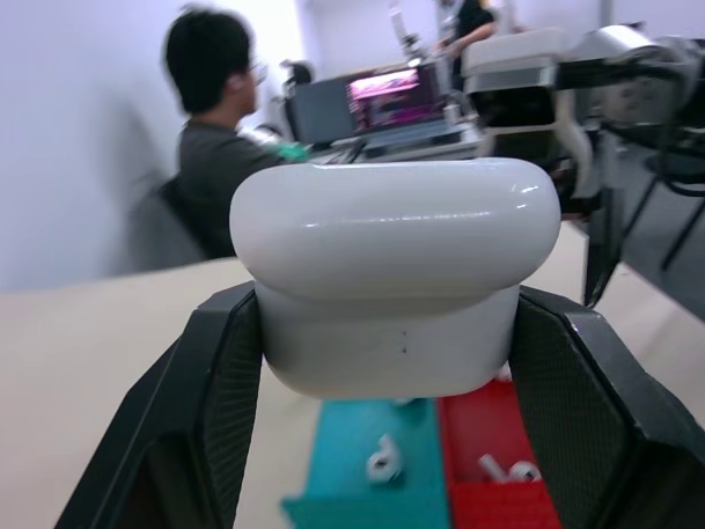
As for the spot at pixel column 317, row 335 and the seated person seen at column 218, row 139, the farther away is the seated person seen at column 218, row 139.
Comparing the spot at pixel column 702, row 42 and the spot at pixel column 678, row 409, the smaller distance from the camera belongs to the spot at pixel column 678, row 409.
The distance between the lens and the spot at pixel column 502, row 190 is 76mm.
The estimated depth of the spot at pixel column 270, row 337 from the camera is 92mm.
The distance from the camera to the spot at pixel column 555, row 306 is 83mm.
